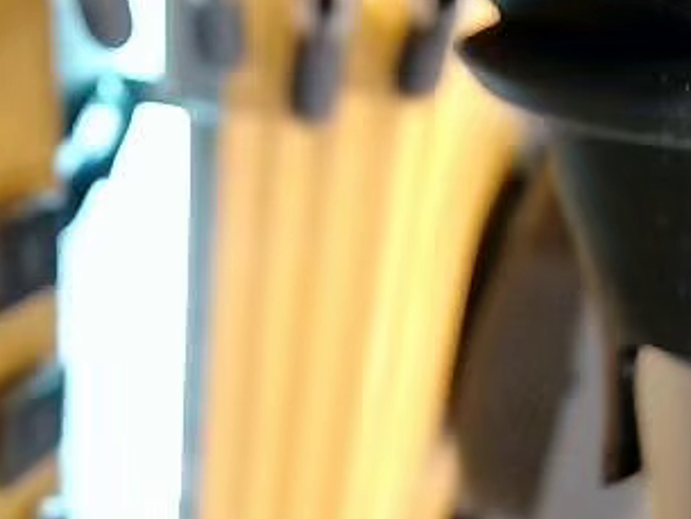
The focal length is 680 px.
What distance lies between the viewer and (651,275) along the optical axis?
0.080m

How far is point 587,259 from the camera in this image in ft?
0.286

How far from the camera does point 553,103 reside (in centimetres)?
7.0

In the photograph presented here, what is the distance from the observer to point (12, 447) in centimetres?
82.0

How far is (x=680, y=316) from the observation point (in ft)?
0.265

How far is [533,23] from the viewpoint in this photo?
72mm

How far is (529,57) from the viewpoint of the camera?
7.1 cm

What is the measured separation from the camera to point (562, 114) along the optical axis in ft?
0.231

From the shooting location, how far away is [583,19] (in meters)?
0.067

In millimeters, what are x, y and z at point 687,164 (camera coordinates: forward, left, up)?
(70, -32, 9)

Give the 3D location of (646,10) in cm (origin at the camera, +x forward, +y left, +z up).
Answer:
(6.3, -2.5, 2.2)
